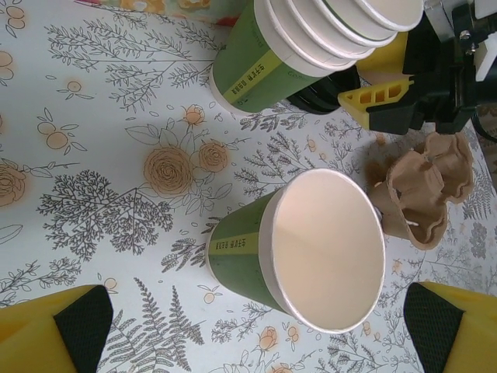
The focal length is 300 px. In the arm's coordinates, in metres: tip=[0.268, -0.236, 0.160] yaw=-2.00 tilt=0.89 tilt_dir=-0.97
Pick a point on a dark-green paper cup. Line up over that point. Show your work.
Dark-green paper cup: at (322, 260)
Where the gripper would land: (144, 285)
Offset right in the image ≈ 0.109 m
Offset up in the image ≈ 0.016 m
Image right, in the arm's axes = (cos(yaw), sin(yaw)) = (cos(-2.00), sin(-2.00)) = (-0.416, -0.909)
Image up, in the arm's axes = (-sin(yaw), cos(yaw)) = (0.909, -0.416)
Move = offset right × image right + offset up × image up = 0.109 × (-0.416, -0.909) + 0.016 × (0.909, -0.416) = (-0.031, -0.106) m
Target = tip + move = (0.268, -0.236) + (-0.031, -0.106) = (0.237, -0.342) m
Distance to move = √((-0.031)² + (-0.106)²) = 0.110 m
Lined up to begin with (within 0.02 m)? 0.110 ≥ 0.02, so no
